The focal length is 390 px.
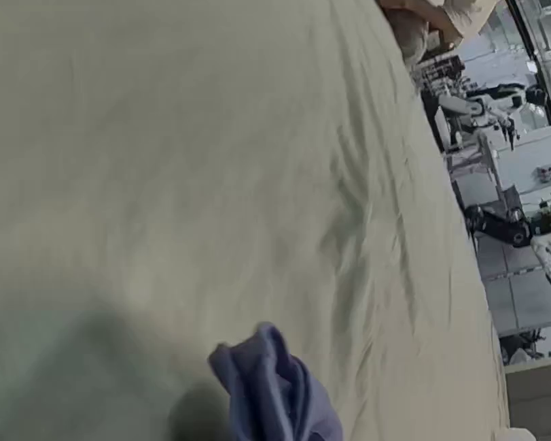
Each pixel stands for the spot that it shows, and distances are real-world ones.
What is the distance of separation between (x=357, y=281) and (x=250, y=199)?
0.11 m

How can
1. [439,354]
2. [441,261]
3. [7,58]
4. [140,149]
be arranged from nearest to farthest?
1. [7,58]
2. [140,149]
3. [439,354]
4. [441,261]

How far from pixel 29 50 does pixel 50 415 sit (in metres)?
0.10

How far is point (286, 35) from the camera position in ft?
0.88

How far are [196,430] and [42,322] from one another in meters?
0.06

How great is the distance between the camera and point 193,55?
0.17 metres

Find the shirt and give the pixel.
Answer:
(261,395)

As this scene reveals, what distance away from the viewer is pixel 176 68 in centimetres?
15.3

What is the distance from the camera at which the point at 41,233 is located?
87 mm

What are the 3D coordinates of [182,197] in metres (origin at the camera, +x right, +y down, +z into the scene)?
(-0.033, -0.009, 0.135)

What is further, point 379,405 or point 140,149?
point 379,405

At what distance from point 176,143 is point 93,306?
0.07 m

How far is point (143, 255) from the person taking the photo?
4.45 inches

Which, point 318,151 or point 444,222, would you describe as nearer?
point 318,151

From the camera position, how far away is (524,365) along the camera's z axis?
4.019 feet

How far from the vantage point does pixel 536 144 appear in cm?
502.7

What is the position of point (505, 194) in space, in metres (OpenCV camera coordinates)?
(2.324, -0.314, 3.470)

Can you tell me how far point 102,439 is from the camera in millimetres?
82
